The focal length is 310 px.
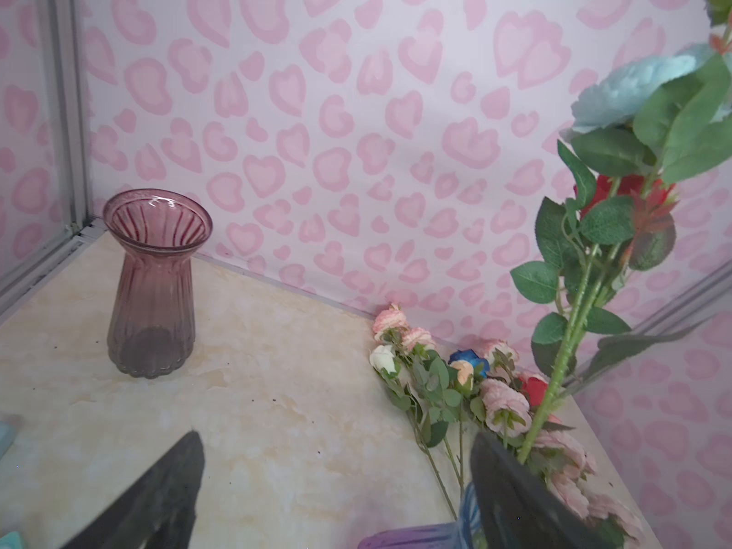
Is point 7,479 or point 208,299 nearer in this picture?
point 7,479

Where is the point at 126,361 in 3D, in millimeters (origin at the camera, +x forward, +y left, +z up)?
(350, 296, -100)

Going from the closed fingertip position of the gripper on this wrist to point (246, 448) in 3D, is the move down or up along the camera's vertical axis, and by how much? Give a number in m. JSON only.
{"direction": "down", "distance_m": 0.159}

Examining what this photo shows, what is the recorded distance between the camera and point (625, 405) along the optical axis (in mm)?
789

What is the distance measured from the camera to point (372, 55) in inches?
17.48

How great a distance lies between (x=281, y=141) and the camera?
494 mm

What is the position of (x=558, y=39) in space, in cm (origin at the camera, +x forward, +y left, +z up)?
(46.0, -26.6, 30.7)

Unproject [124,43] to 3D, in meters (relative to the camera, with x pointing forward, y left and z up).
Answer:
(0.400, 0.342, 0.306)

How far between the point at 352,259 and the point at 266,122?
0.28 meters

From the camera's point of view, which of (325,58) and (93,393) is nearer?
(93,393)

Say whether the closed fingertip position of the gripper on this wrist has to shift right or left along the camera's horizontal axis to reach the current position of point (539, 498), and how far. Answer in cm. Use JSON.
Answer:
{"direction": "right", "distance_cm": 4.8}

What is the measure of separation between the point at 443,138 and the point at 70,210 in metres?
0.66

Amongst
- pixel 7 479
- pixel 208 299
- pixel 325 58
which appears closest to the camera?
pixel 7 479

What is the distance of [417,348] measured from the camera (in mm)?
627

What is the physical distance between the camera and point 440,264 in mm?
657

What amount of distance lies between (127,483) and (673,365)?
1011mm

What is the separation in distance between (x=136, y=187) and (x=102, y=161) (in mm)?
60

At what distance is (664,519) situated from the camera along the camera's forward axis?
0.68 meters

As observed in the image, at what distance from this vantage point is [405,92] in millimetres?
476

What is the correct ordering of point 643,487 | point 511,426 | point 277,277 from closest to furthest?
point 511,426, point 277,277, point 643,487

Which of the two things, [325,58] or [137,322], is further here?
[325,58]

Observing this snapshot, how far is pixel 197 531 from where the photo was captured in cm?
30.4

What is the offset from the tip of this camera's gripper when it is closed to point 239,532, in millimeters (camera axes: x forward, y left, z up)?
(229, 128, -213)

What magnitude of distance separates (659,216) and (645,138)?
0.170 ft

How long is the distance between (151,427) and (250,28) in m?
0.50

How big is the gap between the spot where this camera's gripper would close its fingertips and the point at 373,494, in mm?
402

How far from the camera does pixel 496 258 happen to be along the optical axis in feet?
2.15
